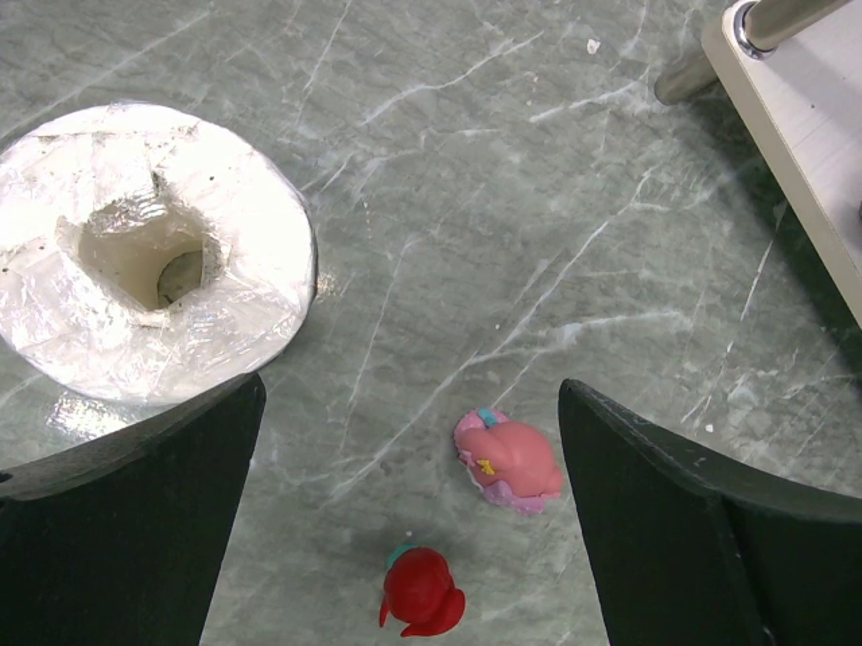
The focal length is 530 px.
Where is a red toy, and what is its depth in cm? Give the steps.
Position in the image: (423, 598)
Edges: (384, 592), (462, 592)
Size in pixels = 462 - 384 = 78 px
Real size ≈ 3.7 cm
Distance = focal length * real size / size in pixels = 530 * 3.7 / 78 = 25.1 cm
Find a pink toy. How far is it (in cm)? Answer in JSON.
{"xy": [507, 456], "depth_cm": 24.9}
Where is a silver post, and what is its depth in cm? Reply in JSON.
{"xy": [773, 20], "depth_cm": 26.6}
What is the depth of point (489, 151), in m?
0.309
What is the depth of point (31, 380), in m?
0.245
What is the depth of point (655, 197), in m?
0.340
